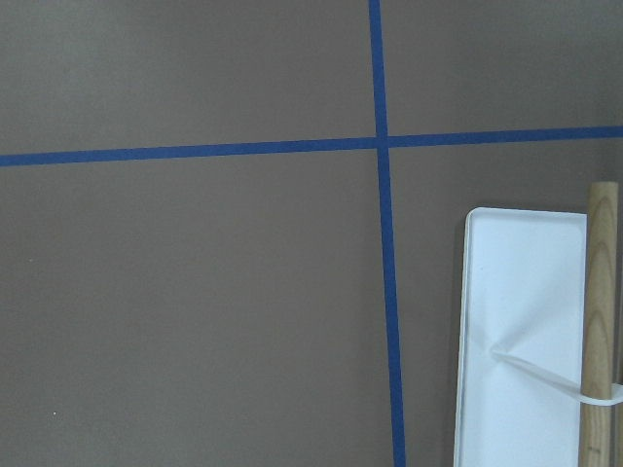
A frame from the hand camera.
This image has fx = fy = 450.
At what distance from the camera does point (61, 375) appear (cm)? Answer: 38.2 centimeters
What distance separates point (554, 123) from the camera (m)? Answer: 0.388 meters
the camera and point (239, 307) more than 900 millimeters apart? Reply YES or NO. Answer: NO
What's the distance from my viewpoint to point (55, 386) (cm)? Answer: 38.2 centimeters
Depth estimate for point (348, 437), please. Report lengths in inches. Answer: 14.7 inches
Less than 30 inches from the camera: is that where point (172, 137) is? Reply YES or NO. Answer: YES
